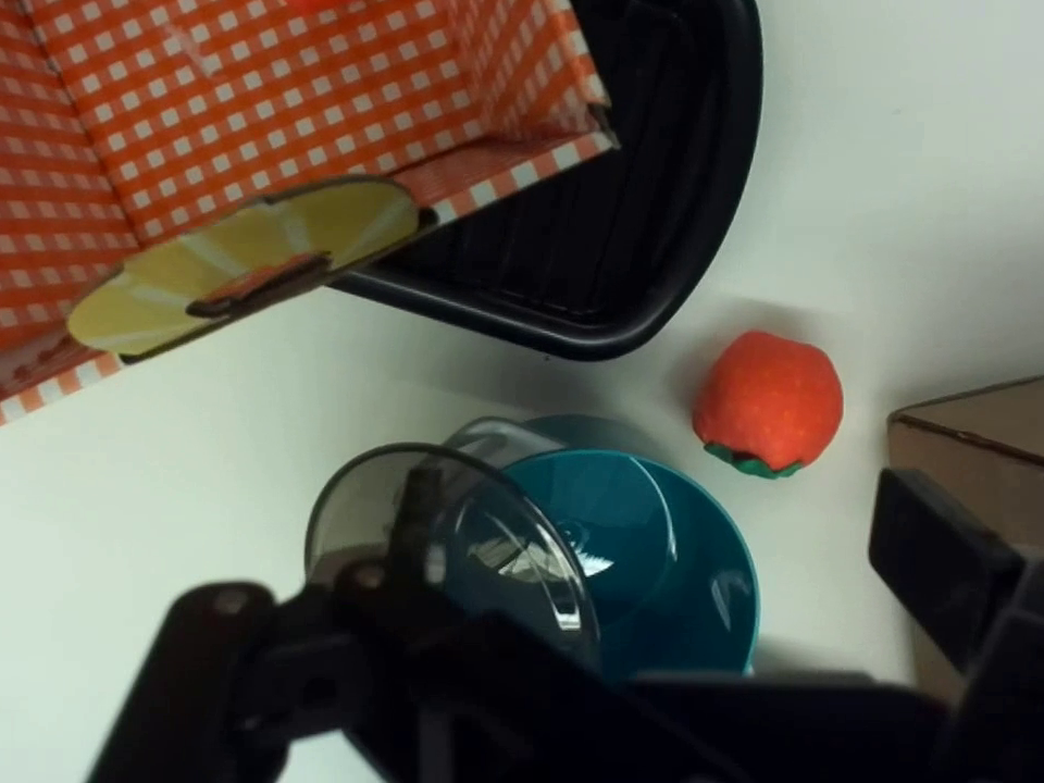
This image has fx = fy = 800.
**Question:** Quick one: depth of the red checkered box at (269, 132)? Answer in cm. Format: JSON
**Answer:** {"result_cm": 27.3}

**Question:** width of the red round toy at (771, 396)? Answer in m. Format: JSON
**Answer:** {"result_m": 0.051}

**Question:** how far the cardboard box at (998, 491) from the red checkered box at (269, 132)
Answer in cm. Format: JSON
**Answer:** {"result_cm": 27.0}

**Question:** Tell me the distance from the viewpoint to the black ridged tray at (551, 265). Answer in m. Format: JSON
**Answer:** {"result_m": 0.320}

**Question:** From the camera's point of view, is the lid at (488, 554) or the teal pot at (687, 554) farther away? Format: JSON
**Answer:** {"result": "teal pot"}

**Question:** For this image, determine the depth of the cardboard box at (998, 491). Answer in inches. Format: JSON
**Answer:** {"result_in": 10.2}

